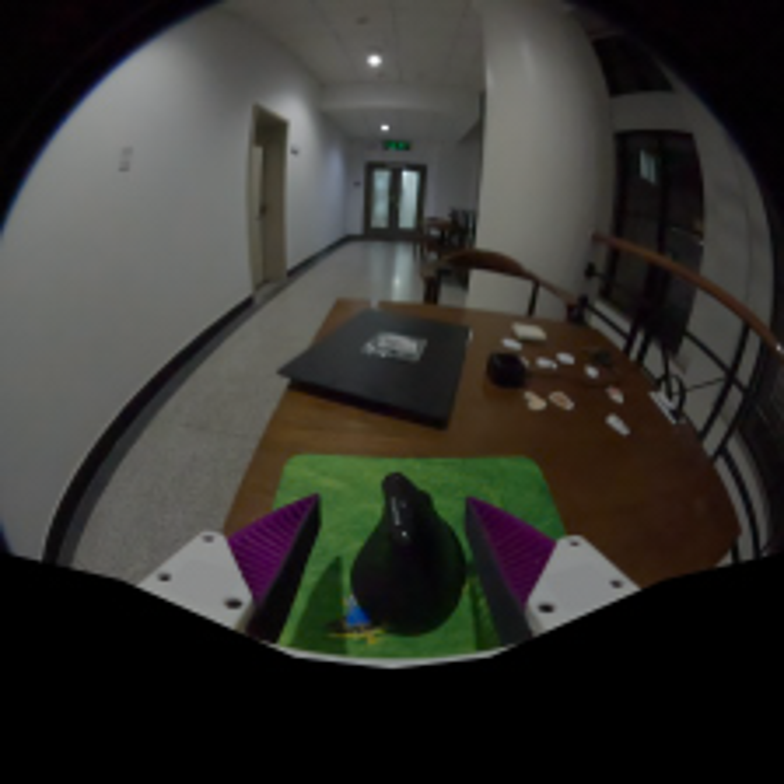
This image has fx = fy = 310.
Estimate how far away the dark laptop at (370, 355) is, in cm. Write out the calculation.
Real size ≈ 20.8 cm
Edge pixels: (320, 343), (456, 377)
Size in the image = sqrt((456 - 320)^2 + (377 - 343)^2) = 140 px
Distance = focal length * real size / size in the image = 310 * 20.8 / 140 = 46.1 cm
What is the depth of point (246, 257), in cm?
234.7
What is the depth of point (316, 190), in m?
3.891
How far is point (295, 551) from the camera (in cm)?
11.1
